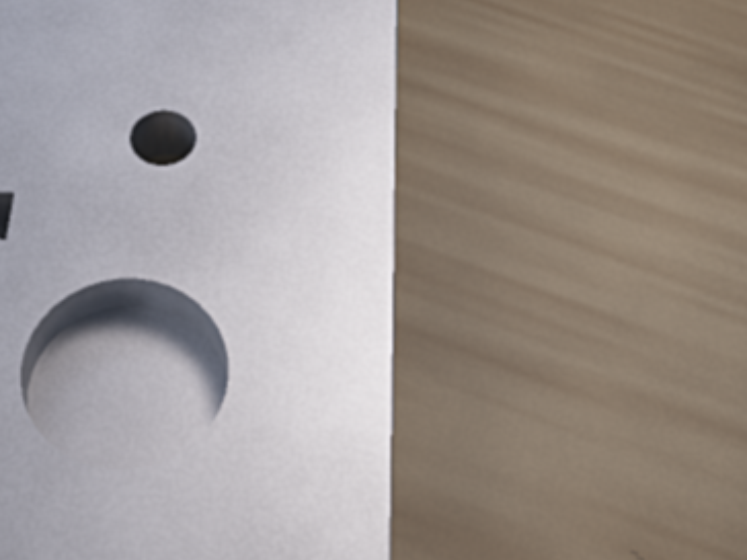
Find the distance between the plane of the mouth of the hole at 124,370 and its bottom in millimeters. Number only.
10
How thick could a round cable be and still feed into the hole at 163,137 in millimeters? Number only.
12
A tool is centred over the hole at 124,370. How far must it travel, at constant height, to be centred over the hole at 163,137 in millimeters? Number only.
44
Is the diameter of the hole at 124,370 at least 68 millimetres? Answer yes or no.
no
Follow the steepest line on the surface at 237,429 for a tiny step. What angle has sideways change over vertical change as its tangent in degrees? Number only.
90
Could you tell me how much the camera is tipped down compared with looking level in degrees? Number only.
61
